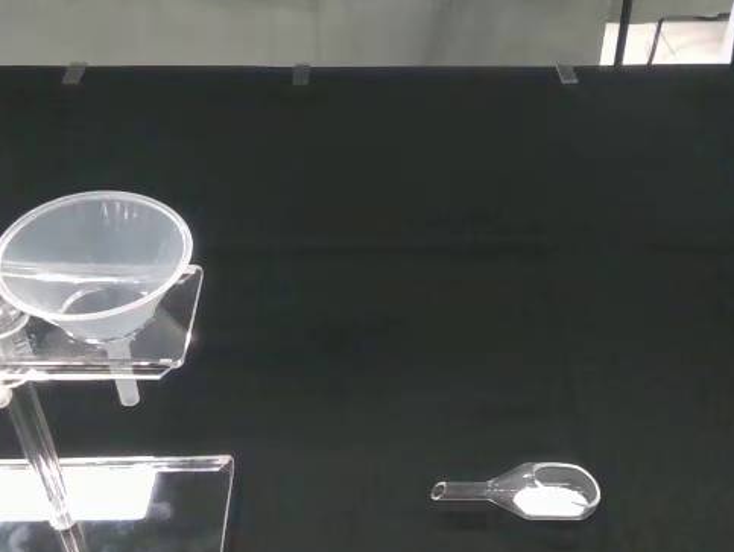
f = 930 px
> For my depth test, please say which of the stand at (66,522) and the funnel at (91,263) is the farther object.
the stand
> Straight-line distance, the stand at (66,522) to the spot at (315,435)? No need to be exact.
16 centimetres
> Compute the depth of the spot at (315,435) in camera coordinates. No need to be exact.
64 centimetres
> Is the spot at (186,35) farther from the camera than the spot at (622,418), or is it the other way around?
the spot at (186,35)
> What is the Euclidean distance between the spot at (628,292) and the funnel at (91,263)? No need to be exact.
45 centimetres
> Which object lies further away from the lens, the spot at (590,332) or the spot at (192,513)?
the spot at (590,332)
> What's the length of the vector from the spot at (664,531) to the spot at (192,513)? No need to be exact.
30 centimetres
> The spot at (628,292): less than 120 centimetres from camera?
yes
